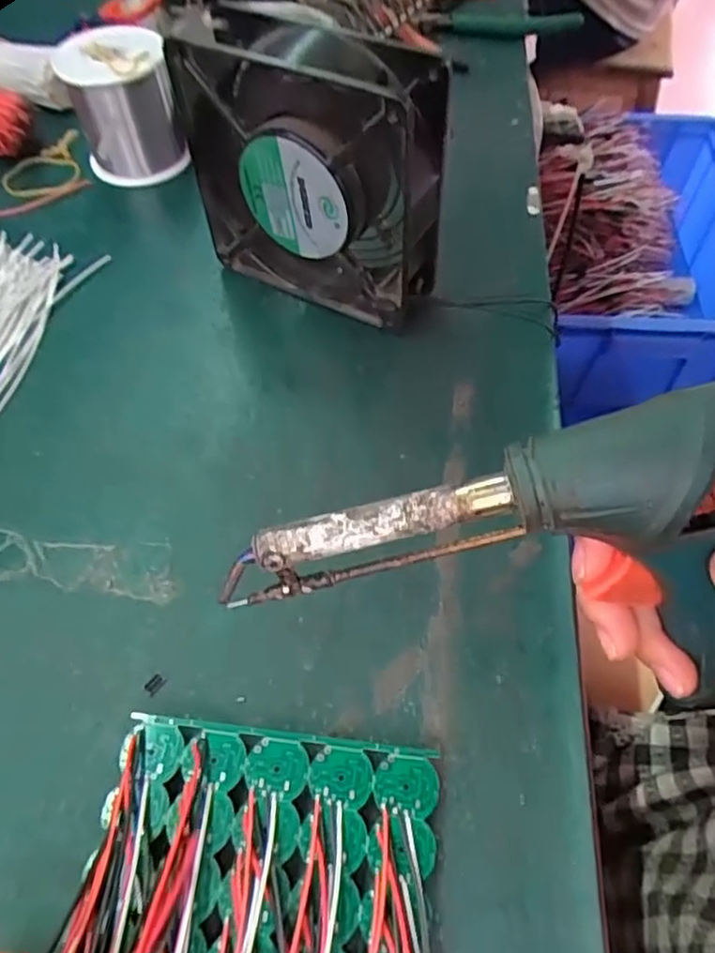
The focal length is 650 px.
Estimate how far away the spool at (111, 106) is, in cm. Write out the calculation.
Edges: (100, 27), (139, 188)
Real span ≈ 10.2 cm
Apparent span = √((139 − 100)² + (188 − 27)²) = 166 px
Distance from the camera = focal length × real span / apparent span = 650 × 10.2 / 166 = 39.9 cm
